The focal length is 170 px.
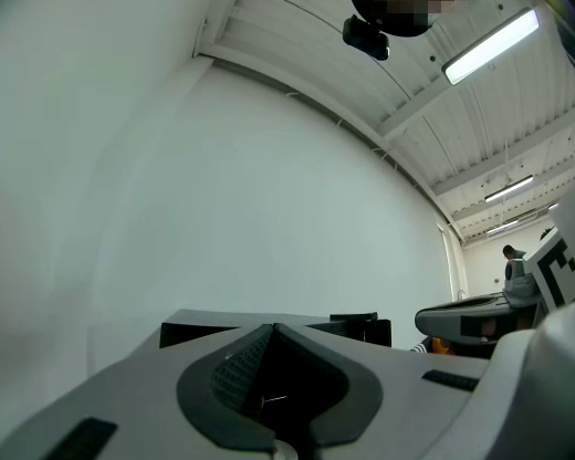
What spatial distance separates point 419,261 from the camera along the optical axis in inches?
60.20

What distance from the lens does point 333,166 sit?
3.947ft

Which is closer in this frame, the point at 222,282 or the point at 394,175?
the point at 222,282

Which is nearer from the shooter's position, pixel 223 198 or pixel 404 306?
pixel 223 198

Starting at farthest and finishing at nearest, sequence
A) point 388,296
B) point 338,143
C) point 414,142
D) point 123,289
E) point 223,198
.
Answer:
point 414,142
point 338,143
point 388,296
point 223,198
point 123,289

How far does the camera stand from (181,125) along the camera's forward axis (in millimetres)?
690

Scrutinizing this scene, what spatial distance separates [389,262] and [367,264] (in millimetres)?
311

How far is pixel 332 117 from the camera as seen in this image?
153.6 centimetres

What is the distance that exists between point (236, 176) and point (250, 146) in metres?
0.243

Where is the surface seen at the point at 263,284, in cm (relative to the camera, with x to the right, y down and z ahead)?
(-9.3, 21.8, 63.4)

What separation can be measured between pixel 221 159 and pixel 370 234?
1.062 meters

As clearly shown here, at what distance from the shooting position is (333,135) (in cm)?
141.9

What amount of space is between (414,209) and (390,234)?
1020mm

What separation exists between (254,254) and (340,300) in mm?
502

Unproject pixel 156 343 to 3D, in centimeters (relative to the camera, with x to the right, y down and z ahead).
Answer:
(-40.6, 35.3, 36.2)

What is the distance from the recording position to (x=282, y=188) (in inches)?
34.03

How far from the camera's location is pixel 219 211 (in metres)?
0.646

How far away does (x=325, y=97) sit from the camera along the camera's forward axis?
1.298 meters

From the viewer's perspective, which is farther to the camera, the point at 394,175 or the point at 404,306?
the point at 394,175

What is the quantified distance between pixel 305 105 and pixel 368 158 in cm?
83.1

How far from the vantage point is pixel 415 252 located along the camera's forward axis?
152.1 centimetres

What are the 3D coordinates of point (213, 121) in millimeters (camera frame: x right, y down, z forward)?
(-397, -621, 802)

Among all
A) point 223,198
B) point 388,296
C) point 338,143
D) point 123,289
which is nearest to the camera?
point 123,289
